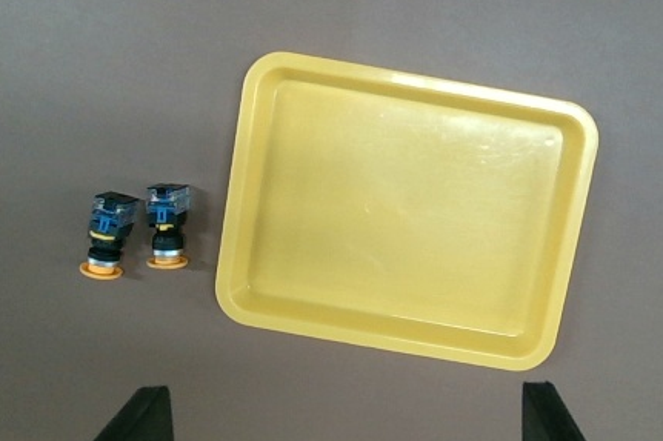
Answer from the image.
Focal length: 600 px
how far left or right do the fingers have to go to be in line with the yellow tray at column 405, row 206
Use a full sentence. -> The arm's lateral step to align the jaws with the yellow tray at column 405, row 206 is 3.3 cm right.
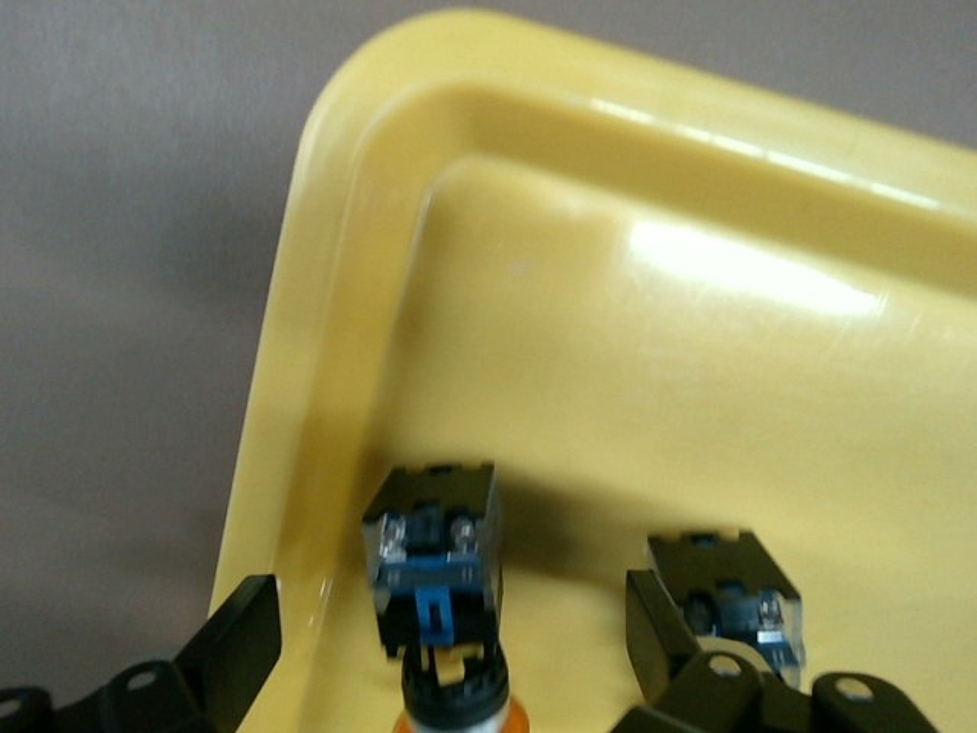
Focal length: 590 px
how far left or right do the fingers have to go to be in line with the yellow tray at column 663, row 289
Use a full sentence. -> The arm's lateral step to align the jaws with the yellow tray at column 663, row 289 is 5.5 cm right.
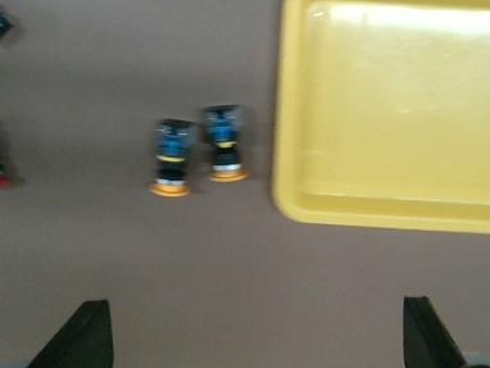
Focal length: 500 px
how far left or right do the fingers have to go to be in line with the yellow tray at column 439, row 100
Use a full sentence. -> The arm's lateral step to align the jaws with the yellow tray at column 439, row 100 is 17.6 cm right.
